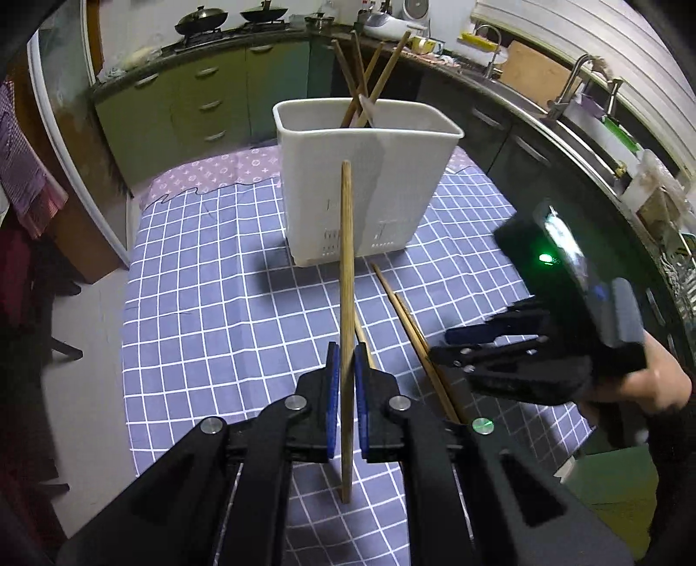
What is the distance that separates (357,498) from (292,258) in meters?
0.248

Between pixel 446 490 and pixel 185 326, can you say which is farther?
pixel 185 326

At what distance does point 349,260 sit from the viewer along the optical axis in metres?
0.130

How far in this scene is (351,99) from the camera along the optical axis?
18.4 cm

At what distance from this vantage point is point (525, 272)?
0.116 meters

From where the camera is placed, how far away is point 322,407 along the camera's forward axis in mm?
80

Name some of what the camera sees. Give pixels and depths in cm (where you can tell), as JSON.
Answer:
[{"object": "blue checked cloth", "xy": [217, 304], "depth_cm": 25.1}, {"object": "white utensil holder", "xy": [370, 183], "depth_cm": 20.0}, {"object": "sink", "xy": [581, 123]}, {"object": "light wooden chopstick", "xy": [346, 278], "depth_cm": 12.8}, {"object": "purple patterned strip", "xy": [209, 170], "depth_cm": 35.8}]

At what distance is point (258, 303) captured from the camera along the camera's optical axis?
0.257 metres

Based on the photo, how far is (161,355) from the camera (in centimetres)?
21.4

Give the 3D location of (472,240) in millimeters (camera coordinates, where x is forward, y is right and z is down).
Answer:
(339, 177, -61)

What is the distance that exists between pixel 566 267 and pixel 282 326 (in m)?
0.231

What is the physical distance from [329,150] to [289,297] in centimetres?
15.2

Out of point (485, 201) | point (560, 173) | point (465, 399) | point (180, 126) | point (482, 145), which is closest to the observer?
point (465, 399)

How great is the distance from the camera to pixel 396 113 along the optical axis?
204 millimetres

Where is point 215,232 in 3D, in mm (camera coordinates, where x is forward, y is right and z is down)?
(296, -158, -64)

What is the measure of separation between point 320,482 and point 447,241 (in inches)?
11.97

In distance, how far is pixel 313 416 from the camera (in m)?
0.076
